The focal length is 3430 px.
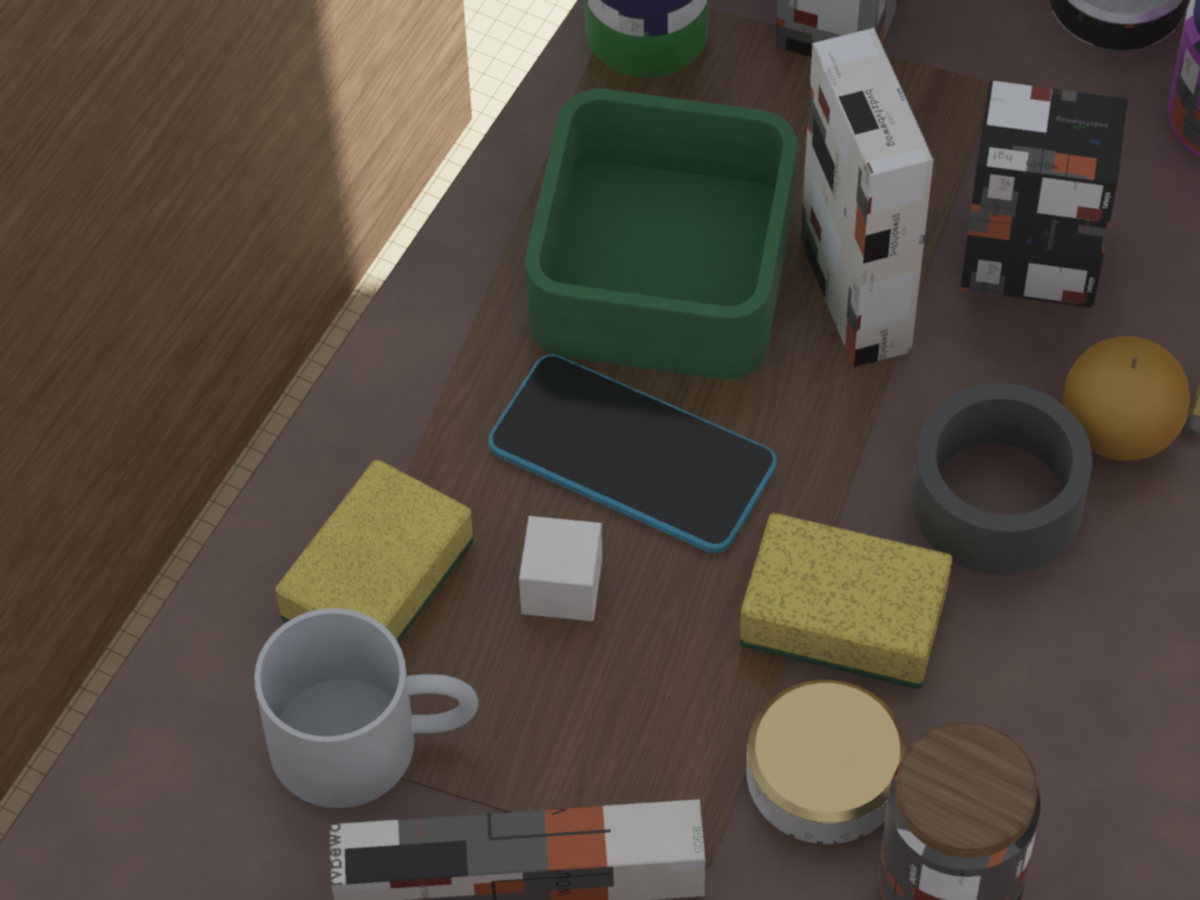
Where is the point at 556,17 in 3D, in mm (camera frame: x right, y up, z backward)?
(-39, 387, -3071)

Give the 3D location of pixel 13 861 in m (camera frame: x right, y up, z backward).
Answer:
(-0.314, -0.220, -1.837)

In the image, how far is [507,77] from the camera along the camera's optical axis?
3.035 metres

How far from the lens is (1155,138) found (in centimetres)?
208.2

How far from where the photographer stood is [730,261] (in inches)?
80.01

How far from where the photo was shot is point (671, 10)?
205.9 cm

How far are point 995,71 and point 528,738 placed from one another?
1.765 feet

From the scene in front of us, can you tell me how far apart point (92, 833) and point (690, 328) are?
1.439ft

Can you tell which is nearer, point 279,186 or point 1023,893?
point 1023,893

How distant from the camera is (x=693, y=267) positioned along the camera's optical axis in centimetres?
203.0

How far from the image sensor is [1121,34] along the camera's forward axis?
209.8 centimetres

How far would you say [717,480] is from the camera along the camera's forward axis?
1.946m

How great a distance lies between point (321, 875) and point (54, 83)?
0.663 meters

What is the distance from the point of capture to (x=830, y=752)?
1.824 m

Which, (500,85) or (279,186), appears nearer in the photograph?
(279,186)

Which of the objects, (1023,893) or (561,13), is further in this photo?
(561,13)

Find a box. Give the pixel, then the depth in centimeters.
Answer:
[864, 196], 186.1 centimeters

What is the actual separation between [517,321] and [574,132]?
0.119 m
